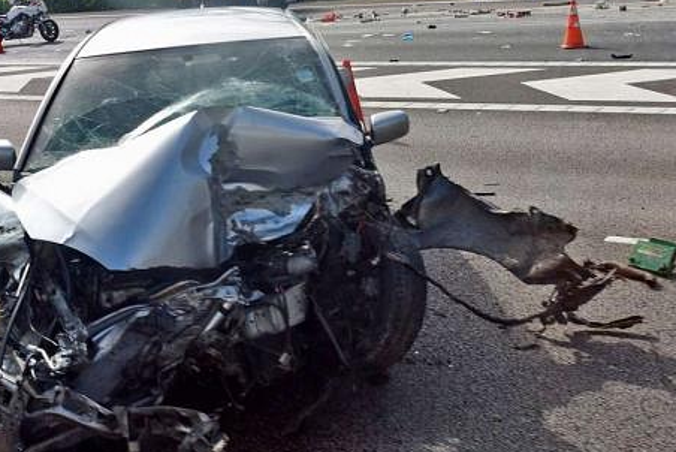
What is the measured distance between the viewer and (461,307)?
240 inches

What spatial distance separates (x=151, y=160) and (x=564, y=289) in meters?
2.24

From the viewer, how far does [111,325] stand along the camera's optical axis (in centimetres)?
405

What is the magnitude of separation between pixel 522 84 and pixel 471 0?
18.8m

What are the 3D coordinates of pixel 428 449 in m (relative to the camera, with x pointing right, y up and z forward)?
(0.35, -0.88, 4.37)

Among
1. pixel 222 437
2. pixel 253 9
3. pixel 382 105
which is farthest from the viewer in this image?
pixel 382 105

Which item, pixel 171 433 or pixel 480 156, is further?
pixel 480 156

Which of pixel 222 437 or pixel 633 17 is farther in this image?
pixel 633 17

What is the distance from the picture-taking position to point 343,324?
15.4 ft

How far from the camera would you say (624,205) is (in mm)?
8182

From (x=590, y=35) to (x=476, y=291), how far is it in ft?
44.4

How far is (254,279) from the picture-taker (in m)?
4.29

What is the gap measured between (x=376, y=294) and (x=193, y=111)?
1.18m

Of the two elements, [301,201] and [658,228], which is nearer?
[301,201]

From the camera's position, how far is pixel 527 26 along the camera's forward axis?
21.3 m

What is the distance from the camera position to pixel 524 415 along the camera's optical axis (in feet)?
15.3

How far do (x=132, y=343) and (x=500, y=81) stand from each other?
36.6ft

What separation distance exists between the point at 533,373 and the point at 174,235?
188 centimetres

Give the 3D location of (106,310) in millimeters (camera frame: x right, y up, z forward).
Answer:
(-883, -323, 4155)

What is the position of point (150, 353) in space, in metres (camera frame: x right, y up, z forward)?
(-0.69, -0.47, 4.02)

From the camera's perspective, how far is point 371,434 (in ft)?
14.9

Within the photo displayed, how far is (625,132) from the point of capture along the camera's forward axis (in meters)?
10.8

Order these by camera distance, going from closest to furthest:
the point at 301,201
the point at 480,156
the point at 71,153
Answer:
1. the point at 301,201
2. the point at 71,153
3. the point at 480,156
